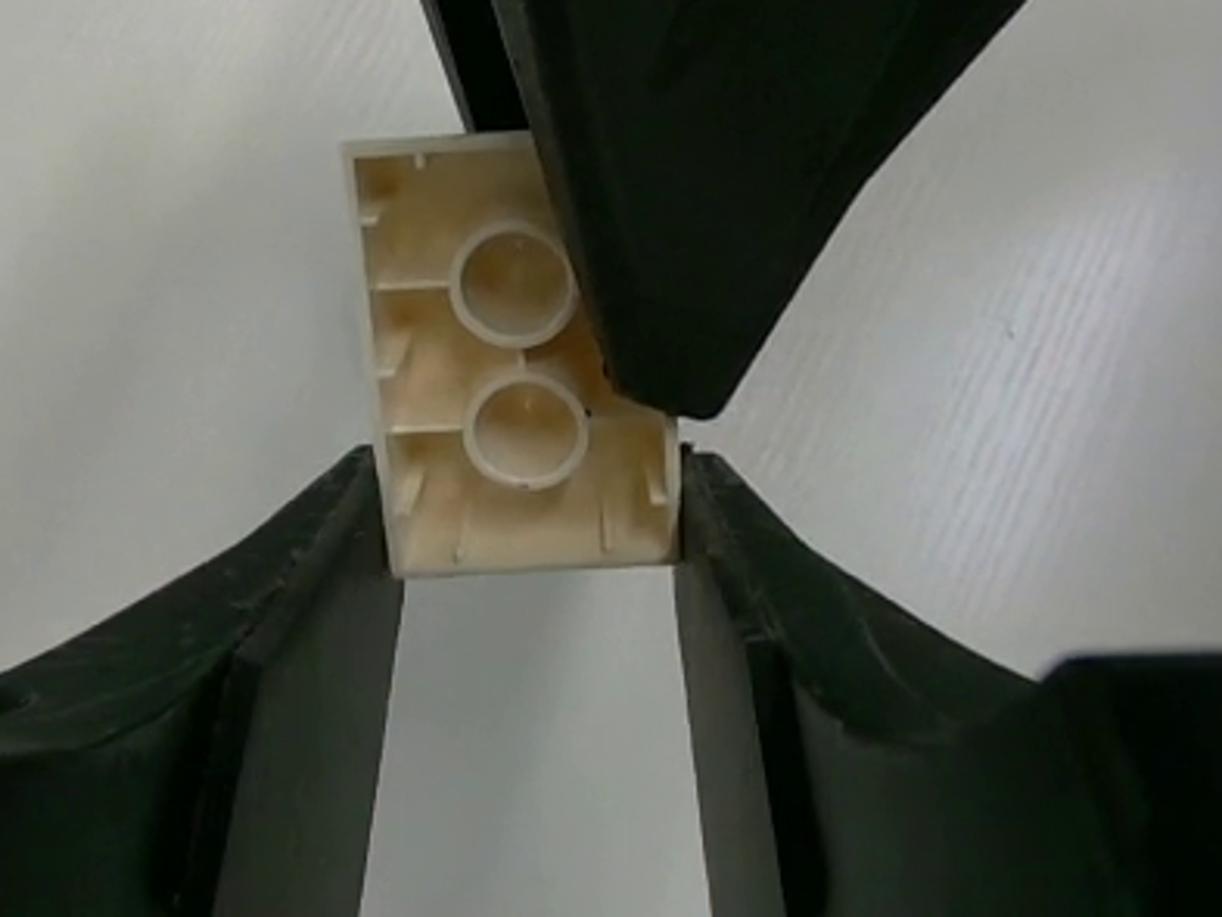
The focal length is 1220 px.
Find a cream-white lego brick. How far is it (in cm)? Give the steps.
Pixel: (508, 359)
Edges: (497, 136), (537, 567)
Apparent span = √((537 - 497)² + (567 - 136)²) = 433 px
True span ≈ 4.6 cm
Distance = focal length × true span / apparent span = 1220 × 4.6 / 433 = 13.0 cm
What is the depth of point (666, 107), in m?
0.104
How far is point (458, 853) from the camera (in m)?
0.321
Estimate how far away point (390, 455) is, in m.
0.134
